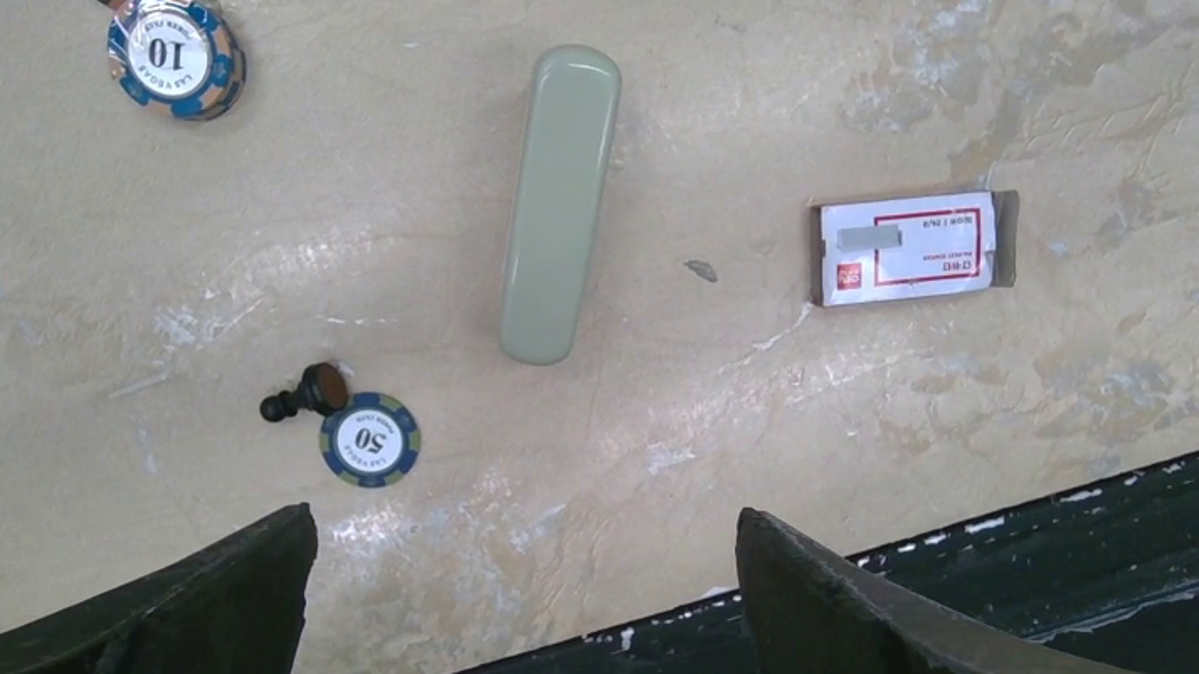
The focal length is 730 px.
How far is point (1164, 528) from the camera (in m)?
0.326
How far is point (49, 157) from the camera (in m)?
0.263
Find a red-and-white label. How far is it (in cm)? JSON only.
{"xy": [908, 247], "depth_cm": 28.0}
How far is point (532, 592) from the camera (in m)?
0.315
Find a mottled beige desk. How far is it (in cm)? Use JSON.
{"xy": [883, 81], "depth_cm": 27.8}
